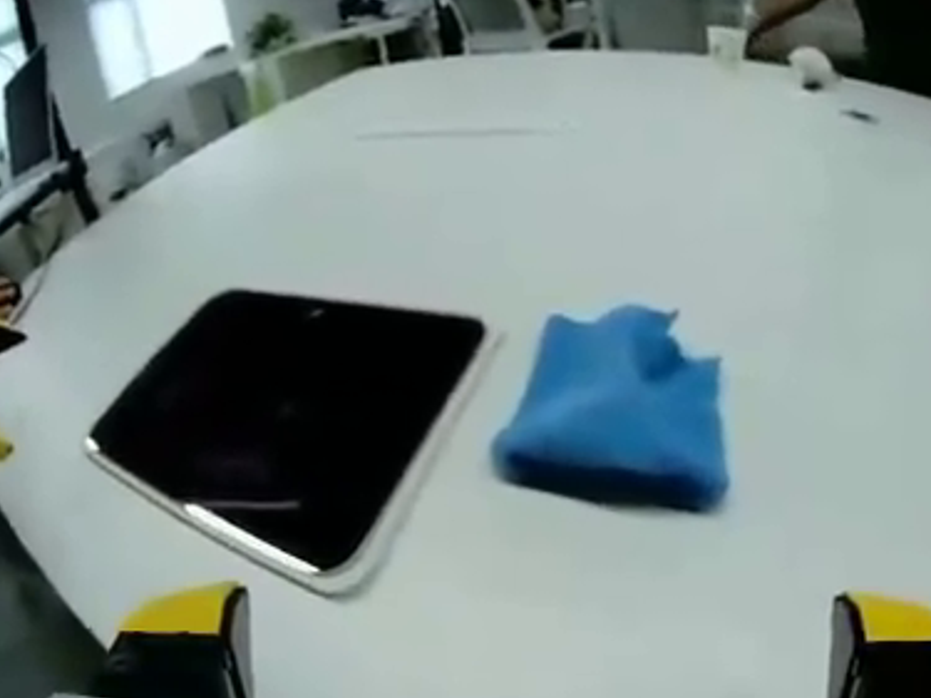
Determine whether the blue cleaning cloth at (x=616, y=421) is narrower than 2 inches.
Answer: no
What depth does the camera see the blue cleaning cloth at (x=616, y=421) at?
Answer: around 7.8 inches
